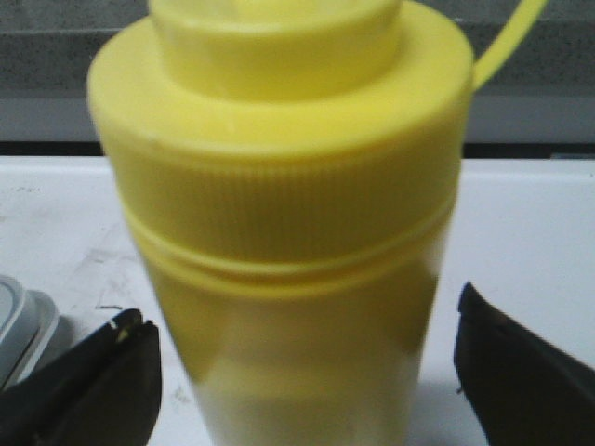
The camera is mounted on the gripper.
| the bottle at pixel 282,137 sideways correction | 5 mm to the left |
| the bottle at pixel 282,137 camera range | 75 mm |
| EE-frame vertical error the bottle at pixel 282,137 | 56 mm up |
